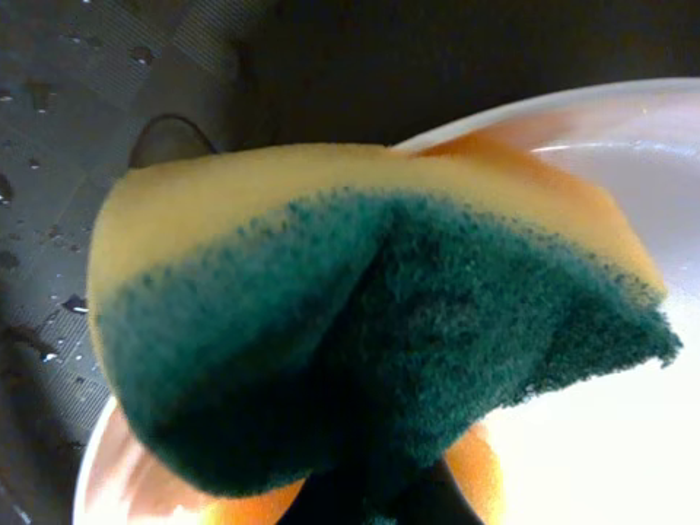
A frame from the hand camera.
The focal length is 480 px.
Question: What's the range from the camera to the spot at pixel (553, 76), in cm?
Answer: It's roughly 7.7 cm from the lens.

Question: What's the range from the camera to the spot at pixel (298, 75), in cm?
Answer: It's roughly 7.4 cm from the lens.

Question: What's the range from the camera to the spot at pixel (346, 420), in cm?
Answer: It's roughly 7.7 cm from the lens.

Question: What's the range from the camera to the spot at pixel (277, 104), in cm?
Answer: It's roughly 7.6 cm from the lens.

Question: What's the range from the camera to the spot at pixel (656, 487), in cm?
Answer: It's roughly 12.7 cm from the lens.

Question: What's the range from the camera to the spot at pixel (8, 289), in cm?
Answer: It's roughly 8.7 cm from the lens.

